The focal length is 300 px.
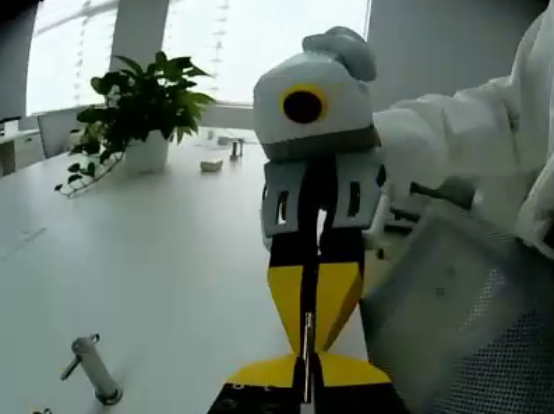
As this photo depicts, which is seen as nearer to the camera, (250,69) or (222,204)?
(222,204)

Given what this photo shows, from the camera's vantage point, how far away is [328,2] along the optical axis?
201.1 cm

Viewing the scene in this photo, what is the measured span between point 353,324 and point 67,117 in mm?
1806

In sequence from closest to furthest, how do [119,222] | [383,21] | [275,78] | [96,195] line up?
1. [275,78]
2. [119,222]
3. [96,195]
4. [383,21]

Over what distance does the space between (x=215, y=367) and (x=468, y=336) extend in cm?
23.2

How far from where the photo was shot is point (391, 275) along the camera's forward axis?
1.052 ft

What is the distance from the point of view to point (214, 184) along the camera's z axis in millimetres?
752

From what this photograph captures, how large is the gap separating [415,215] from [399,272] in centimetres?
141.5

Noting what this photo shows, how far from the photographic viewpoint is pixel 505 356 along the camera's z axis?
15.8cm

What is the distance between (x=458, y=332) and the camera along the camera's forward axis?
0.697 feet

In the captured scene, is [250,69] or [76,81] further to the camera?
[76,81]

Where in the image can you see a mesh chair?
[491,358]

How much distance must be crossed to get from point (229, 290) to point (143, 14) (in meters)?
2.941

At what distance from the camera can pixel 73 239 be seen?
426mm

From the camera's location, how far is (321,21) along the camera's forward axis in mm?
2085

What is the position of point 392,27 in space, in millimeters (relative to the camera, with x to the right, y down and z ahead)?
(902, -1493, 1952)

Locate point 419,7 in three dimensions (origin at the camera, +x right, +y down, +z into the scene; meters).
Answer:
(1.128, -1.696, 1.833)

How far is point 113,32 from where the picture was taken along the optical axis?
2.257 m
